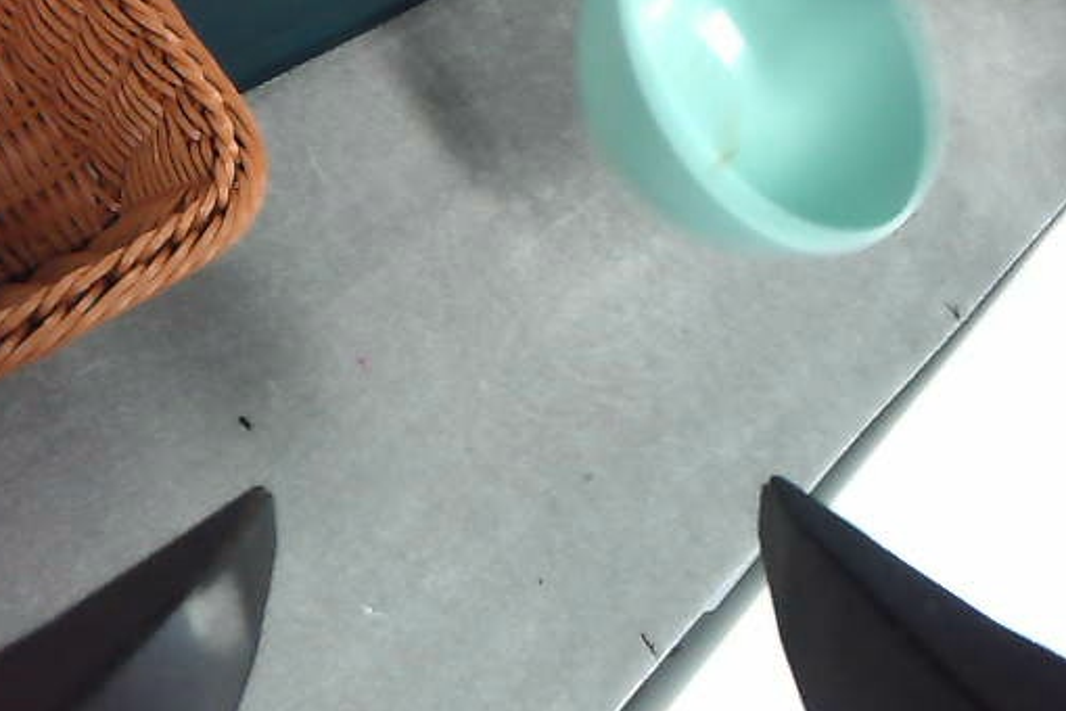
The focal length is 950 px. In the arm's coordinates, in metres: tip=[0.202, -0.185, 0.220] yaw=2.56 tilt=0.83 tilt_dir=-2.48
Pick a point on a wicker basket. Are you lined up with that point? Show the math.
Wicker basket: at (90, 93)
Going straight down, the gripper lands at: (317, 627)
Error right in the picture ≈ -0.086 m
Error up in the picture ≈ 0.151 m
Picture right, in the arm's axes = (cos(yaw), sin(yaw)) = (cos(2.56), sin(2.56)) = (-0.836, 0.549)
Picture up, in the arm's axes = (-sin(yaw), cos(yaw)) = (-0.549, -0.836)
Move = error right * picture right + error up * picture up = -0.086 * (-0.836, 0.549) + 0.151 * (-0.549, -0.836) = (-0.011, -0.173) m
Target = tip + move = (0.202, -0.185) + (-0.011, -0.173) = (0.191, -0.358) m
Length of the move = sqrt((-0.011)^2 + (-0.173)^2) = 0.173 m
Lined up (within 0.02 m)? 0.173 >= 0.02, so no
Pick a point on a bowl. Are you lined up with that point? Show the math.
Bowl: at (768, 72)
Going straight down, the gripper lands at: (317, 627)
Error right in the picture ≈ 0.138 m
Error up in the picture ≈ 0.188 m
Picture right, in the arm's axes = (cos(yaw), sin(yaw)) = (cos(2.56), sin(2.56)) = (-0.836, 0.549)
Picture up, in the arm's axes = (-sin(yaw), cos(yaw)) = (-0.549, -0.836)
Move = error right * picture right + error up * picture up = 0.138 * (-0.836, 0.549) + 0.188 * (-0.549, -0.836) = (-0.219, -0.081) m
Target = tip + move = (0.202, -0.185) + (-0.219, -0.081) = (-0.017, -0.266) m
Length of the move = sqrt((-0.219)^2 + (-0.081)^2) = 0.233 m
Lined up (within 0.02 m)? 0.233 >= 0.02, so no
